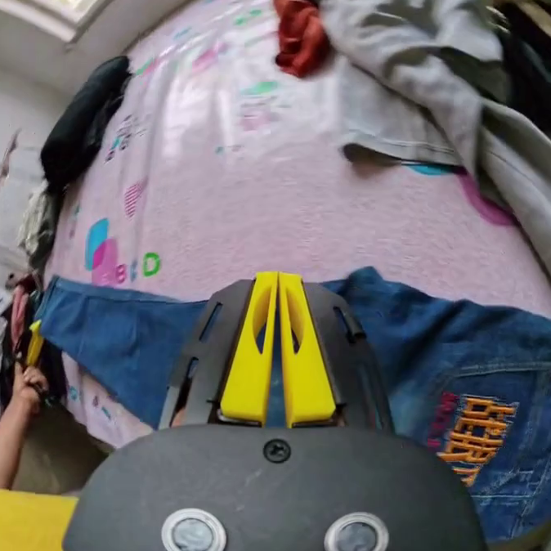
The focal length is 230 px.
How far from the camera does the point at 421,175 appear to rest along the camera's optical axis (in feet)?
0.814

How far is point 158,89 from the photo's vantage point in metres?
0.561

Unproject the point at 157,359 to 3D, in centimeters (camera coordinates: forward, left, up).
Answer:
(31.5, 18.2, -13.0)

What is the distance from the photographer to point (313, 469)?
0.041m

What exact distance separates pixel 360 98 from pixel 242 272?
31.5 centimetres

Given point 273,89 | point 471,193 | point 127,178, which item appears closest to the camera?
point 471,193

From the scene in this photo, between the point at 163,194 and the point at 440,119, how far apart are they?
1.648ft

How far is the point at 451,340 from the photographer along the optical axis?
19.2 centimetres

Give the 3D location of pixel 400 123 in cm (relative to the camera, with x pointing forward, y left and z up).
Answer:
(25.3, -17.6, 21.2)

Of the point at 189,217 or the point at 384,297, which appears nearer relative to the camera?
the point at 384,297

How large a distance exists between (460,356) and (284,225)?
0.877ft

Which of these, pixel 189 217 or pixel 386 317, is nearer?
pixel 386 317

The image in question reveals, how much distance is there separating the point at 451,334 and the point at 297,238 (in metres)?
0.218

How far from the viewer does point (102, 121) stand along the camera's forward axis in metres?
0.674

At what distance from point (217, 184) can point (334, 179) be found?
0.200m

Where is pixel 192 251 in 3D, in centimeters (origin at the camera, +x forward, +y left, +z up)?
(36.8, 13.9, 4.0)

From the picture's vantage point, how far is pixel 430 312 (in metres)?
0.207

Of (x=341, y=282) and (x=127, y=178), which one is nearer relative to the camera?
(x=341, y=282)

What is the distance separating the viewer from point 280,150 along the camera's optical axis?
0.332m

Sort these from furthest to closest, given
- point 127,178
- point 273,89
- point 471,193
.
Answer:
point 127,178 → point 273,89 → point 471,193

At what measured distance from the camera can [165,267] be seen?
1.277 feet

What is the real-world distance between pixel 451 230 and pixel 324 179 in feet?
0.587

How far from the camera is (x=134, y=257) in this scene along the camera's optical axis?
43.7 centimetres
